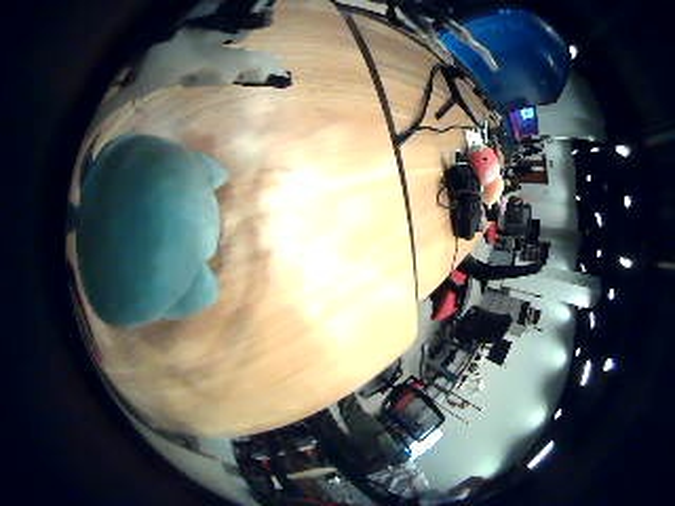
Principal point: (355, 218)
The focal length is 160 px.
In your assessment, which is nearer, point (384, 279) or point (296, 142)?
point (296, 142)

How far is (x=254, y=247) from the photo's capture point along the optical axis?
0.117 metres

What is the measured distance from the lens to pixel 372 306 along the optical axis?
0.192 m

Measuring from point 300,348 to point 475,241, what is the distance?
25.82 inches

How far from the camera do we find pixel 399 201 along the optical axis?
0.643 feet

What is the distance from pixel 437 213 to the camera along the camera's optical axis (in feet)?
1.080

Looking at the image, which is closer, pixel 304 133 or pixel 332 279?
pixel 304 133

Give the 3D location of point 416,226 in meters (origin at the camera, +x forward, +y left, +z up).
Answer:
(0.291, -0.126, 0.009)

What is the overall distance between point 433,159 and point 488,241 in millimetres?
2009

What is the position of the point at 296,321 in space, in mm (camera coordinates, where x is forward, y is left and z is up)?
(141, 56, -91)

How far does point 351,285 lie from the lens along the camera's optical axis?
0.171 m

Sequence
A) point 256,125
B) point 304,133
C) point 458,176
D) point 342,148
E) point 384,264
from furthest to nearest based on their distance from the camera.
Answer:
point 458,176 → point 384,264 → point 342,148 → point 304,133 → point 256,125

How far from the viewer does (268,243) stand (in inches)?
4.85

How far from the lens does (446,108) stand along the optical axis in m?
0.308

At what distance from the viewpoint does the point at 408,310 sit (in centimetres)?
23.6

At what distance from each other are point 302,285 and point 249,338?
7.9cm

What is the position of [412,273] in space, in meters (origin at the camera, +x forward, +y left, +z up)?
(0.227, -0.092, -0.063)

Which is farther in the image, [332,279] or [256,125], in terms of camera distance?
[332,279]

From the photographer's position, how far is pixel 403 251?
0.690 ft

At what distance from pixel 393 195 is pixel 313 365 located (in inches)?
9.39

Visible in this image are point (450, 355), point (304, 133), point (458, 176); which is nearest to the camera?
point (304, 133)

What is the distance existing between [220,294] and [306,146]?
0.152 m

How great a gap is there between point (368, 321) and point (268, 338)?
0.406 feet
